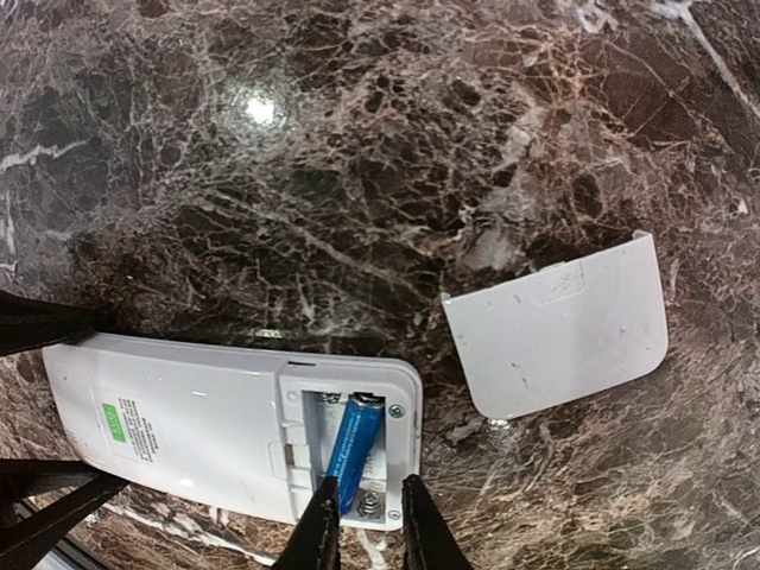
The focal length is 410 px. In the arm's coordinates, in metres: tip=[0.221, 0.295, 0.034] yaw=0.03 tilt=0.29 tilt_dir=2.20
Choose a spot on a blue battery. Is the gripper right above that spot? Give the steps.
Blue battery: at (362, 416)
Spot straight below the gripper: (379, 460)
Gap right in the picture ≈ -0.003 m
Gap up in the picture ≈ 0.017 m
Picture right, in the arm's axes = (cos(yaw), sin(yaw)) = (cos(0.03), sin(0.03)) = (1.000, 0.030)
Picture up, in the arm's axes = (-sin(yaw), cos(yaw)) = (-0.030, 1.000)
Move = gap right * picture right + gap up * picture up = -0.003 * (1.000, 0.030) + 0.017 * (-0.030, 1.000) = (-0.004, 0.017) m
Goal = tip + move = (0.221, 0.295) + (-0.004, 0.017) = (0.217, 0.312) m
Length of the move = sqrt((-0.004)^2 + 0.017^2) = 0.017 m
Lined up (within 0.02 m)? 0.017 < 0.02, so yes
